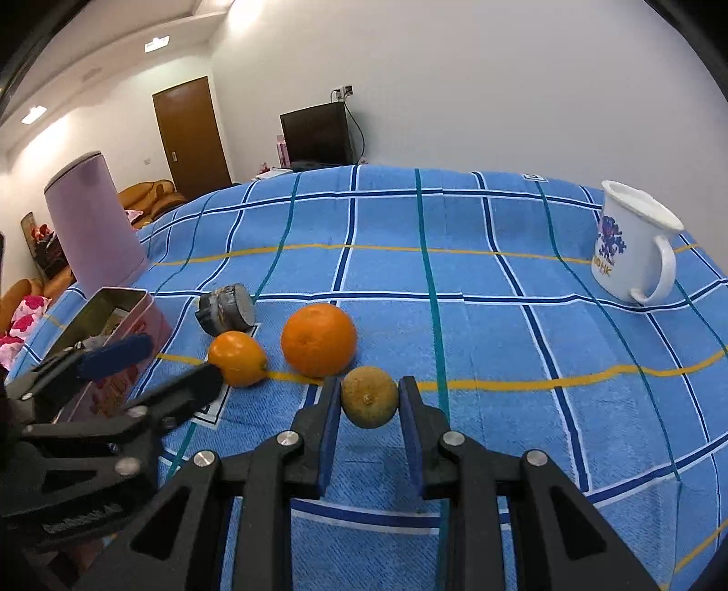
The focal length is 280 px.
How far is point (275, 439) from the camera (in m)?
0.08
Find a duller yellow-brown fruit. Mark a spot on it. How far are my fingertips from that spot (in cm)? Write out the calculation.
Where the fingertips would meet: at (369, 390), depth ≈ 12.9 cm
Duller yellow-brown fruit: at (370, 397), depth ≈ 10.9 cm
Ahead = object depth − fingertip depth = 10.9 − 12.9 = -2.0 cm
Right of the fingertips ≈ 0.0 cm
Down from the fingertips ≈ -0.3 cm
Total distance = √(ahead² + right² + down²) = √((-2.0)² + 0.0² + (-0.3)²) = 2.0 cm
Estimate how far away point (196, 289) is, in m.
0.26
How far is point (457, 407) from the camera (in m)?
0.14
